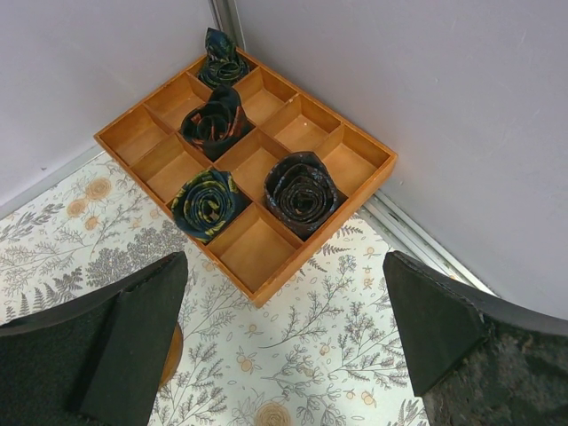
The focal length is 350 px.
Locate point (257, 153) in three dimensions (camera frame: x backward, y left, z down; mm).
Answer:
(-517, 44, -94)

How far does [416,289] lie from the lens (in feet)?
0.373

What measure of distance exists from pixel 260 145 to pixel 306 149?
2.70 inches

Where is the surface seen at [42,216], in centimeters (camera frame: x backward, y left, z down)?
(-50.7, 36.2, 0.0)

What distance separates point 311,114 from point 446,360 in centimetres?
46.7

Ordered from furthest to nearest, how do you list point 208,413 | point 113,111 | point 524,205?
point 113,111 → point 208,413 → point 524,205

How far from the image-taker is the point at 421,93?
0.355 m

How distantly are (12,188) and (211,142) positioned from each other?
324 millimetres

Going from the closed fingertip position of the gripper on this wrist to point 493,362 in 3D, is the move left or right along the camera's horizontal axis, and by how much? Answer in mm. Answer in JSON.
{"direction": "right", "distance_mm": 44}

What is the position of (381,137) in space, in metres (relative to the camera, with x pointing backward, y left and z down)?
(-0.455, -0.123, -0.105)

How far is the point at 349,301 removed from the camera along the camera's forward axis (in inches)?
16.68

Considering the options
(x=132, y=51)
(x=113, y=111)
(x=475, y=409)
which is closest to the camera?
(x=475, y=409)

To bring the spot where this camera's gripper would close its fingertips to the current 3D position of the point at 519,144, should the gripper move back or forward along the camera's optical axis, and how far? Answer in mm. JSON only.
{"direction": "forward", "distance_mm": 154}

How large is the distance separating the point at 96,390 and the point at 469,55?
0.336m

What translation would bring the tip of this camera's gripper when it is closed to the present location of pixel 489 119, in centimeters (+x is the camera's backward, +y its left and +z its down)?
(-16.2, -18.4, -10.7)

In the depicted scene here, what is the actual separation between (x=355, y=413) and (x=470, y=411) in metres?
0.339

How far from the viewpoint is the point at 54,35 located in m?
0.418

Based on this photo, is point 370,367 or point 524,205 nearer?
point 524,205

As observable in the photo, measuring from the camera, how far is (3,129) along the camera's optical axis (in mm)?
452

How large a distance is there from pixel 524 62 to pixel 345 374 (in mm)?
341

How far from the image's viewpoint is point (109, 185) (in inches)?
20.55

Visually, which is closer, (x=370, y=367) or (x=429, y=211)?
(x=370, y=367)

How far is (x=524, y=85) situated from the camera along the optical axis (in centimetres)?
26.8

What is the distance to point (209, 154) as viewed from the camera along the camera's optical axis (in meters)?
0.470

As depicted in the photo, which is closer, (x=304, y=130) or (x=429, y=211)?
(x=429, y=211)

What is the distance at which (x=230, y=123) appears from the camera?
18.43 inches

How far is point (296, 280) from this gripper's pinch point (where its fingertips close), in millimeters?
297
